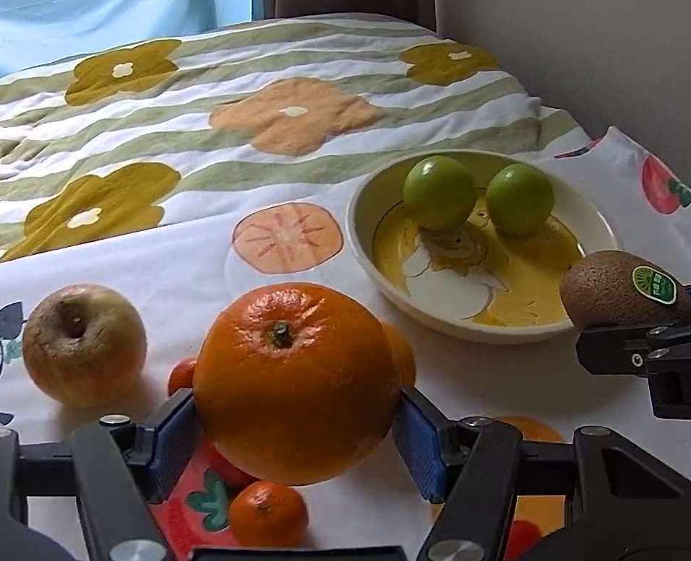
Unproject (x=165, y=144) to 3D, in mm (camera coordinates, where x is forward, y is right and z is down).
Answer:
(838, -295, -227)

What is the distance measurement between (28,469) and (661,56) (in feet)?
3.541

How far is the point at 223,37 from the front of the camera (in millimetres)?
1143

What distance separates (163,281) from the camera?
0.368 metres

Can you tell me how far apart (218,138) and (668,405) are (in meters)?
0.826

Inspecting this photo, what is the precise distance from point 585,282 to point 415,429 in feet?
0.396

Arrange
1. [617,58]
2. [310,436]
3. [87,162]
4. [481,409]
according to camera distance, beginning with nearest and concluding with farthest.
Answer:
[310,436] → [481,409] → [87,162] → [617,58]

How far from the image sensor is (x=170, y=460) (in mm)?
109

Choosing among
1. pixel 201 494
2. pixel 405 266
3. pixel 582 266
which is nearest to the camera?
pixel 582 266

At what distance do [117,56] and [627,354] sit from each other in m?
1.256

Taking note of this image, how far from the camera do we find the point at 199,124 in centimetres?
89.2

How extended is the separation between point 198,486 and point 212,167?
1.950ft

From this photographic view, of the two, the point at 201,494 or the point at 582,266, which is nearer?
the point at 582,266

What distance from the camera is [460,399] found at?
11.91 inches

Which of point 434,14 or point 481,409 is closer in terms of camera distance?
point 481,409

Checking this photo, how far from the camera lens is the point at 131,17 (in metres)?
1.364

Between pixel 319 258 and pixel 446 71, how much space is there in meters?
0.798

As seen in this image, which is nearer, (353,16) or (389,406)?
(389,406)

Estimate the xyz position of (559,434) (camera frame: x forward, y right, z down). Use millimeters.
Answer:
(284, 124, 88)

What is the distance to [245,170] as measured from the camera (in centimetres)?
77.7

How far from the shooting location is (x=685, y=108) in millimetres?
805

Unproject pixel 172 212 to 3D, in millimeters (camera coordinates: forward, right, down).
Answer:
(681, -227, -90)

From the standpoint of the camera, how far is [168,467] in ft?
0.352
